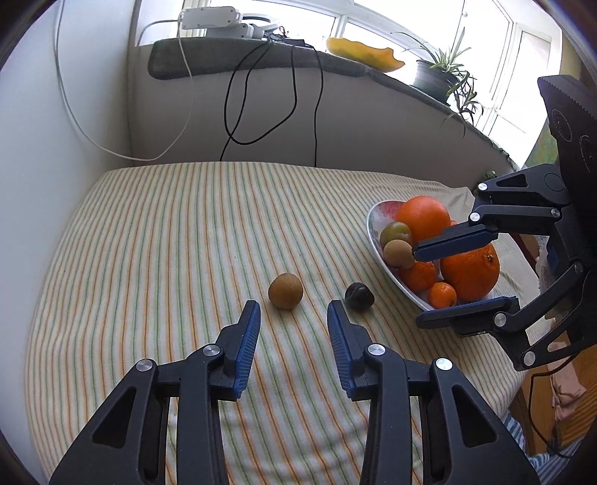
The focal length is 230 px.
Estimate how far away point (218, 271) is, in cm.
17.9
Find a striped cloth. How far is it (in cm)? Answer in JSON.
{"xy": [160, 258], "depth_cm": 17.5}
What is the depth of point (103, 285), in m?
0.14
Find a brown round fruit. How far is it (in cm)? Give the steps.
Position in the image: (284, 292)
Endpoints: (273, 304), (299, 278)
Apparent span = √((299 − 273)² + (304 − 278)²) = 37 px
Physical span ≈ 2.7 cm
Depth = focal length × physical span / apparent span = 230 × 2.7 / 37 = 16.8 cm
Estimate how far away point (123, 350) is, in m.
0.11
